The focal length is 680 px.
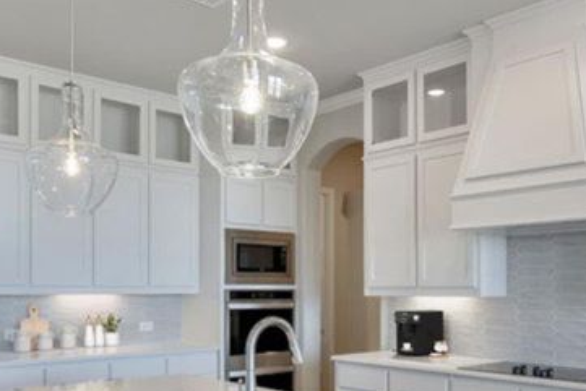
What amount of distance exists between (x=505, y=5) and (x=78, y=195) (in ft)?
7.78

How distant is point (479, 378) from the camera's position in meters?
3.56

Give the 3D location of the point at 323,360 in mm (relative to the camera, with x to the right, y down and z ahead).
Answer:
(287, 1508, 5956)

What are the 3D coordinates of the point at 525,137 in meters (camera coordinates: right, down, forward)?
(1.23, -0.29, 3.57)

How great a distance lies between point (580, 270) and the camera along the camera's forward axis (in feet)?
12.5

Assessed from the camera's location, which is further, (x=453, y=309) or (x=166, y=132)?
(x=166, y=132)

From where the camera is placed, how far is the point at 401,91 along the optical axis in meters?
4.71

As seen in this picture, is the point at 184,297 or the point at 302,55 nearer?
the point at 302,55

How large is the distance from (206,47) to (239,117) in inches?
100

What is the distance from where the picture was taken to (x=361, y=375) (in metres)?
4.33

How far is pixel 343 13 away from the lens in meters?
3.86

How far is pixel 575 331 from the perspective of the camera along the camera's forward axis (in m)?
3.77

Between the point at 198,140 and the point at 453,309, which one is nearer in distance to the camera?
the point at 198,140

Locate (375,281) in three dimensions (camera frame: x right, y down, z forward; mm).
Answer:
(587, 614, 4662)

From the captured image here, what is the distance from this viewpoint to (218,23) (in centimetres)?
404

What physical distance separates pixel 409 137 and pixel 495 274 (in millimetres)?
1073

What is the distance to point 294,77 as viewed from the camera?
2.00m

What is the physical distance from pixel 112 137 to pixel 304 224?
1671 millimetres

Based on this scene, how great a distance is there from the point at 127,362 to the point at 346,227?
287 centimetres

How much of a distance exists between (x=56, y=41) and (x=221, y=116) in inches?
110

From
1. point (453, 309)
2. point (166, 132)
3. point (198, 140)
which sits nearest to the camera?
point (198, 140)

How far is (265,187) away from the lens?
5.68m

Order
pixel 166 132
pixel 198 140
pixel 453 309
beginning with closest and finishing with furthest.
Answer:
pixel 198 140 < pixel 453 309 < pixel 166 132
